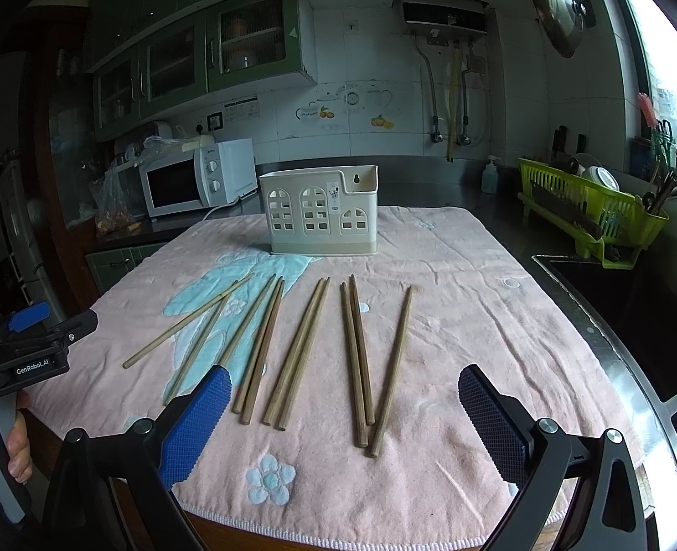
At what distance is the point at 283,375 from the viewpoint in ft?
0.800

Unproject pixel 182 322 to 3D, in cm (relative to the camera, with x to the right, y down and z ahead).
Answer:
(-21.0, 6.0, 33.3)

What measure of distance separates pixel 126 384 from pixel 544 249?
30.68 inches

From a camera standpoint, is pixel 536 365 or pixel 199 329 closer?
pixel 536 365

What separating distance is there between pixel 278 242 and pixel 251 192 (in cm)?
78.0

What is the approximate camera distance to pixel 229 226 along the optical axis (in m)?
0.696

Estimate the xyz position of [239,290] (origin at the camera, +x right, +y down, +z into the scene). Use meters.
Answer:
(-0.146, 0.021, 0.398)

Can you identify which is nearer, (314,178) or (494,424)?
(494,424)

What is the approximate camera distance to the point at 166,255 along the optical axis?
22.06 inches

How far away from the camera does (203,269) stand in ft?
1.540

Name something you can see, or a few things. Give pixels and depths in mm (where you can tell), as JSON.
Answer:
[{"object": "tabletop", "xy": [297, 544]}, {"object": "white microwave", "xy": [196, 179], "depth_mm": 904}, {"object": "green dish rack", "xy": [593, 215]}, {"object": "cream utensil holder", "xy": [319, 215], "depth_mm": 447}, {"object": "chopsticks", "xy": [297, 348], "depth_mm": 283}, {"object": "pink towel", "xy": [457, 324], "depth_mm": 296}]

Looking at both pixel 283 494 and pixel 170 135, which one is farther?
pixel 170 135

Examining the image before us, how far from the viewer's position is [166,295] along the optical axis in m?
0.398

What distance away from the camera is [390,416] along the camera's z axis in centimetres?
20.2

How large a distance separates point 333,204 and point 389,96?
0.931 meters

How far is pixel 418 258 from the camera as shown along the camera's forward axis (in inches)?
17.54

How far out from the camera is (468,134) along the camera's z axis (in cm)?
105.4

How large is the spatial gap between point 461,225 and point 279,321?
465mm
